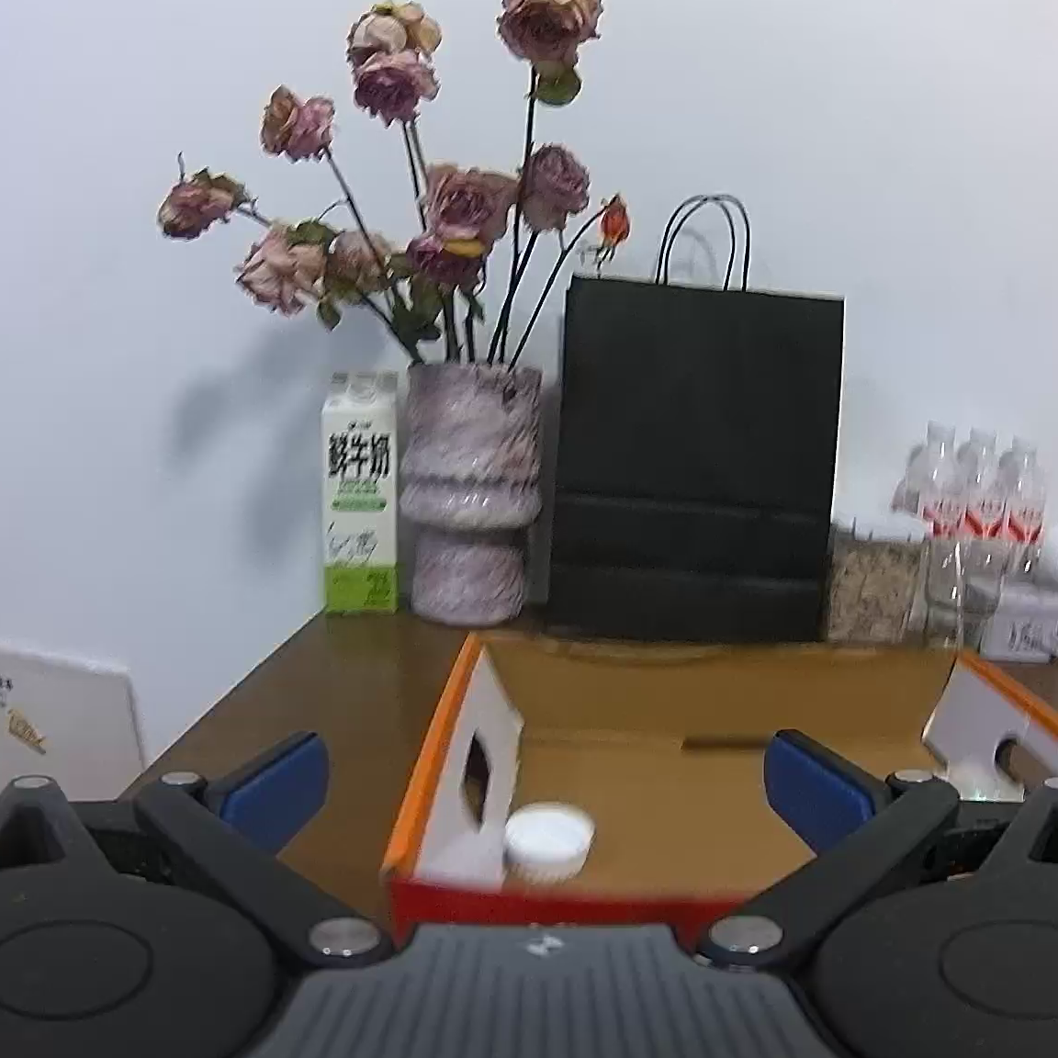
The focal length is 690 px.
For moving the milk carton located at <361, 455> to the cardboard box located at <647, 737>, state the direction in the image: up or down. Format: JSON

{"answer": "down"}

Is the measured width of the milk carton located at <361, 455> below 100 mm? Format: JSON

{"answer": true}

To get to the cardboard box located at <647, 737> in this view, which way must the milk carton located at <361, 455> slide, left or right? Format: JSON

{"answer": "right"}

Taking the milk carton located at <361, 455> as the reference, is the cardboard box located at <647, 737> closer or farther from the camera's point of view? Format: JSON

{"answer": "closer"}

